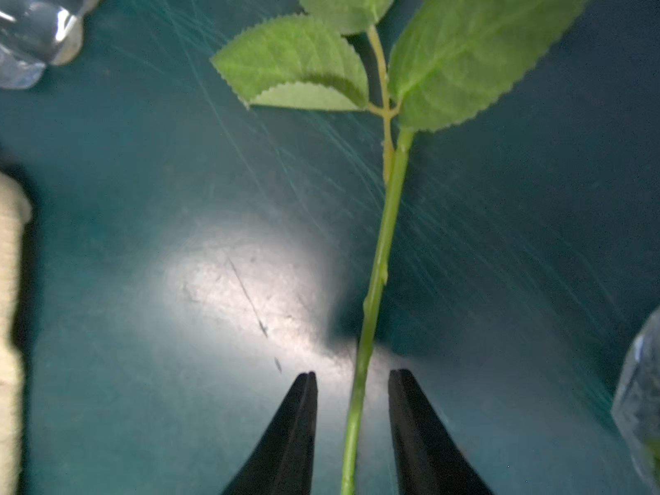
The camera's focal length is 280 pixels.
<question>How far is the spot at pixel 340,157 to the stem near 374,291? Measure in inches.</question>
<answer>1.8 inches</answer>
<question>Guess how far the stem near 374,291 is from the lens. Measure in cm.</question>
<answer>10.2 centimeters</answer>
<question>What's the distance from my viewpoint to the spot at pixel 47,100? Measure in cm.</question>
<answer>10.8 centimeters</answer>
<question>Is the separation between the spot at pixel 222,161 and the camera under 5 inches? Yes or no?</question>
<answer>yes</answer>
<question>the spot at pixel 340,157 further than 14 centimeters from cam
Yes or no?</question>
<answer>no</answer>
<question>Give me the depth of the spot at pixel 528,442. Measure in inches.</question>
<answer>4.3 inches</answer>
